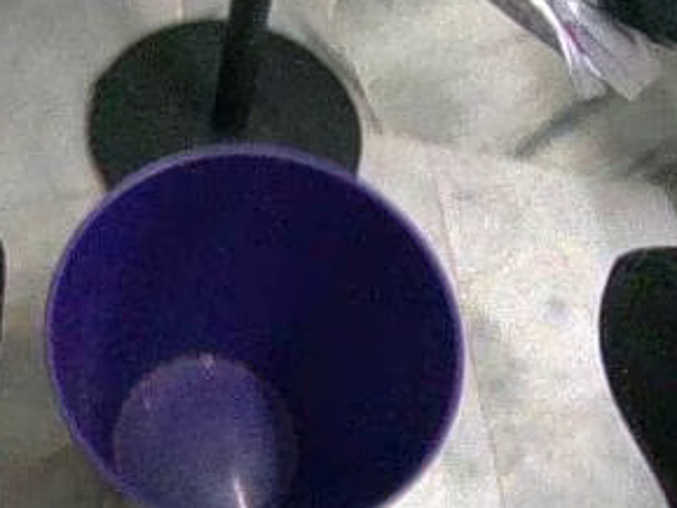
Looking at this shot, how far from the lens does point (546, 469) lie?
91.3 centimetres

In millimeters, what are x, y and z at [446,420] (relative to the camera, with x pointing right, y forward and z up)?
(65, 608, -103)

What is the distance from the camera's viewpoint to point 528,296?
3.258 feet

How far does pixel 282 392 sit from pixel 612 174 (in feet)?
1.553

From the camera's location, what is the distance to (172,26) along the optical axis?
1.011 m

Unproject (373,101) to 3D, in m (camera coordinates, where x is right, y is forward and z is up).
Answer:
(0.036, 1.057, 0.168)

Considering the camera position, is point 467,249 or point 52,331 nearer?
point 52,331

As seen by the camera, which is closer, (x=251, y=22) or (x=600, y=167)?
(x=251, y=22)

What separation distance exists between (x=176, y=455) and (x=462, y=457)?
0.262 meters

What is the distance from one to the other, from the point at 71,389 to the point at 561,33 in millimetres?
405

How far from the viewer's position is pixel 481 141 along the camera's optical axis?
1.067m

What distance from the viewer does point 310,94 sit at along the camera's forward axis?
1021 mm

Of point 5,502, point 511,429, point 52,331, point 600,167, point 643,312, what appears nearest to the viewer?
point 643,312

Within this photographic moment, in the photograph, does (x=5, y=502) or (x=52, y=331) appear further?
(x=5, y=502)

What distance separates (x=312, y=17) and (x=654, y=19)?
0.803 m

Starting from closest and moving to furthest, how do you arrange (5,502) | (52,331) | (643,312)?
(643,312) → (52,331) → (5,502)

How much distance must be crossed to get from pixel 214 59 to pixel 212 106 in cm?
6.0

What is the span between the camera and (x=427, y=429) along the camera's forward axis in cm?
62.6

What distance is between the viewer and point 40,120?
947 mm

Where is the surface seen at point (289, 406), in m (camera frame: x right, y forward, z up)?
(-0.046, 0.854, -0.135)

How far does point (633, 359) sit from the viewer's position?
0.103 metres

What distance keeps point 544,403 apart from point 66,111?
557 millimetres

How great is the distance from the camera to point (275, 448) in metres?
0.848
